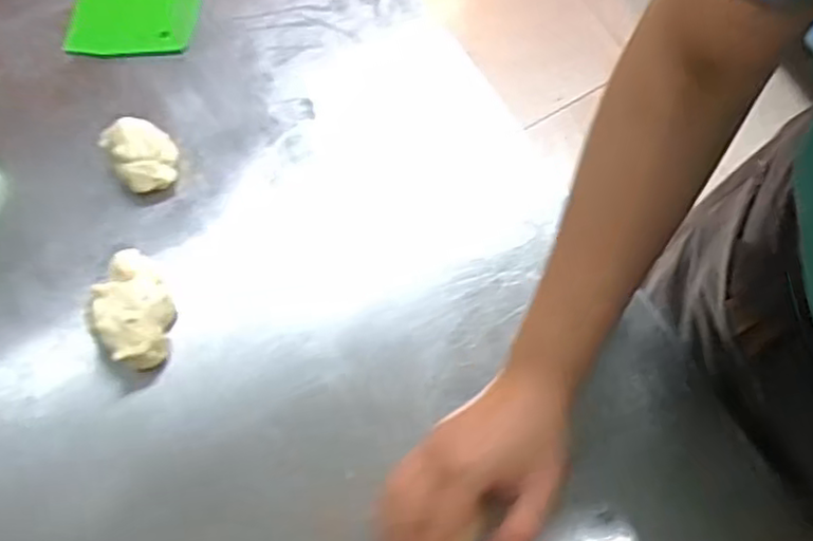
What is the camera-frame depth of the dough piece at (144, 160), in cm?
51.1
